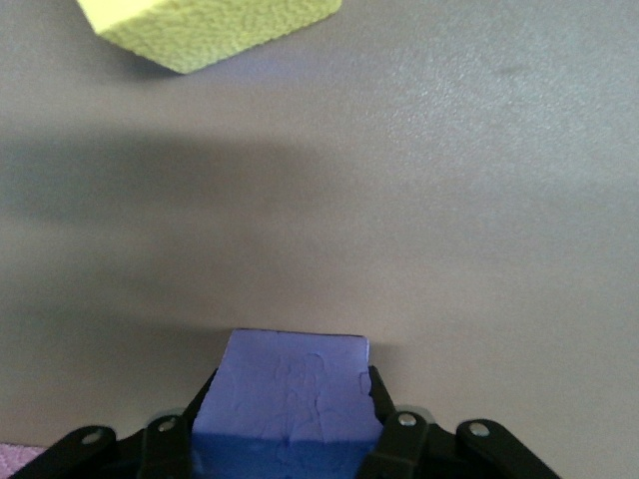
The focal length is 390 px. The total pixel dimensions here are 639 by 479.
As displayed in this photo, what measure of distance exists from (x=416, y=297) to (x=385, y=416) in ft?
0.176

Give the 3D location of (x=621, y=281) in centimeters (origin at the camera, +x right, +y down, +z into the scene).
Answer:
(12.2, 1.7, 15.6)

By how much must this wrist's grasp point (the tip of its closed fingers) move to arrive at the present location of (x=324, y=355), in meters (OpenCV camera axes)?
(0.012, -0.017, -0.021)

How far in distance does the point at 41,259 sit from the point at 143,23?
0.385ft

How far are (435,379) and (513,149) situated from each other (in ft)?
0.330

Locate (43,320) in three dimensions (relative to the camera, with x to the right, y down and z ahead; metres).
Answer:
(-0.118, 0.034, 0.163)

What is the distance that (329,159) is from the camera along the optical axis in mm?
144

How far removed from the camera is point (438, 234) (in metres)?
0.151

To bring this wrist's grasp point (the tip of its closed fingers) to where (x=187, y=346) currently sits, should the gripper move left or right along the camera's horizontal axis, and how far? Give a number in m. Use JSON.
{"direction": "left", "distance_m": 0.047}

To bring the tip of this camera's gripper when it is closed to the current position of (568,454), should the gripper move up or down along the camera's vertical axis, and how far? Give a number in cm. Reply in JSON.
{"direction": "down", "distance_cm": 4.0}

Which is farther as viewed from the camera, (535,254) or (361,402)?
(535,254)

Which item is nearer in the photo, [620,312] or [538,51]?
[538,51]

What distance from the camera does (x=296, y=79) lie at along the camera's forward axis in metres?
0.137

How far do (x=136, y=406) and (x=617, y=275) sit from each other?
213 mm

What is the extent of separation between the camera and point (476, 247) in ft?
0.500

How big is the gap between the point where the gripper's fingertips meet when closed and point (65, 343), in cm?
10.1

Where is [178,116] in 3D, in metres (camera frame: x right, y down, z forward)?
(-0.052, -0.046, 0.140)

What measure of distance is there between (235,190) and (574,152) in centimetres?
12.8

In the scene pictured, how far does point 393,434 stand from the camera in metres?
0.105

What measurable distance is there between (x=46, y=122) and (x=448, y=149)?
0.489ft

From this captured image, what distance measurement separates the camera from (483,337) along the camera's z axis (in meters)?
0.163

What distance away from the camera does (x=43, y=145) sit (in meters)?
0.144

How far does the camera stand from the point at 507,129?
0.141 m

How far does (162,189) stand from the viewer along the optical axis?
14.7cm
